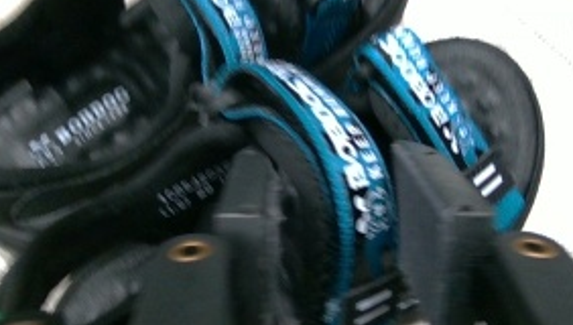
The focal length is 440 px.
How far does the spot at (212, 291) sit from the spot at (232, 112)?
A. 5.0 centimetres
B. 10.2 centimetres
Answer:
A
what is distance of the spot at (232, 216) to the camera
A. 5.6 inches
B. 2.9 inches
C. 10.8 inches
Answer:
B
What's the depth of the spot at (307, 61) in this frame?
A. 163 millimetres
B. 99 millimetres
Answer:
A
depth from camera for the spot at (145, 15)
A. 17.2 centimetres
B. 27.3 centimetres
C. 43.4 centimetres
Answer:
A
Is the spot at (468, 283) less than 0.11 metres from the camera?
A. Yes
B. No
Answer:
A
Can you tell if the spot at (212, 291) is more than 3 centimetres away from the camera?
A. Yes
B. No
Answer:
A
